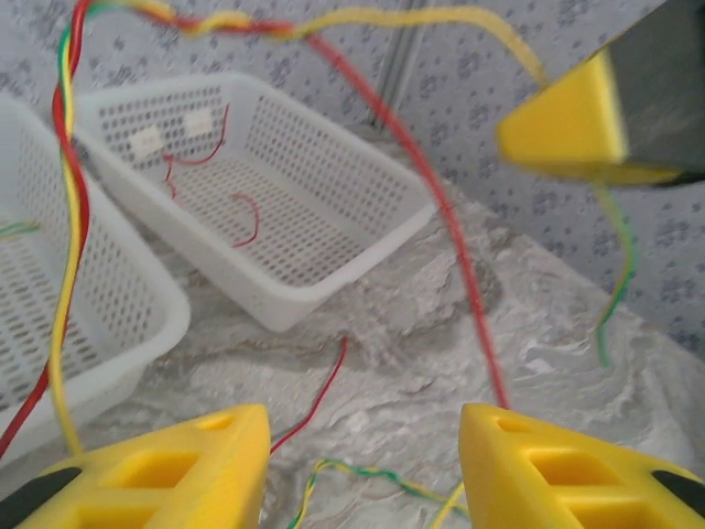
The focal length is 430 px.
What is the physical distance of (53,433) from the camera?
29.5 centimetres

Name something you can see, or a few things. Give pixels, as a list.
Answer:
- red strand (467,274)

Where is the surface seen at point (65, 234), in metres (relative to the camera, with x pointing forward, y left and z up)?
(0.375, 0.256, 0.027)

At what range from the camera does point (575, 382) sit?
1.591 feet

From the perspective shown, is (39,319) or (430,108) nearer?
(39,319)

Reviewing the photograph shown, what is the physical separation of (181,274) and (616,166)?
0.398 metres

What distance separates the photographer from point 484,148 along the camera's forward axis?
2.496 feet

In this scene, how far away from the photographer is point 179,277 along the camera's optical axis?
434 mm

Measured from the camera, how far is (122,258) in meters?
0.320

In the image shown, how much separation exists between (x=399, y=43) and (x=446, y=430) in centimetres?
66.3

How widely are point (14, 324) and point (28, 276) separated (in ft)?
0.180

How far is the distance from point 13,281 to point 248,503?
1.361 ft

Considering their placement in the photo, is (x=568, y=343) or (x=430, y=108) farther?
(x=430, y=108)

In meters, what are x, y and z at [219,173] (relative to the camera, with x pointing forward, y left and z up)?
(0.574, 0.184, 0.122)

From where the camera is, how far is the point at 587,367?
50.8 cm

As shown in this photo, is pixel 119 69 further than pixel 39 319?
Yes

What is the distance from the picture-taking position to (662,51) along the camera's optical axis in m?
0.133

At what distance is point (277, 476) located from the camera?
0.330 meters
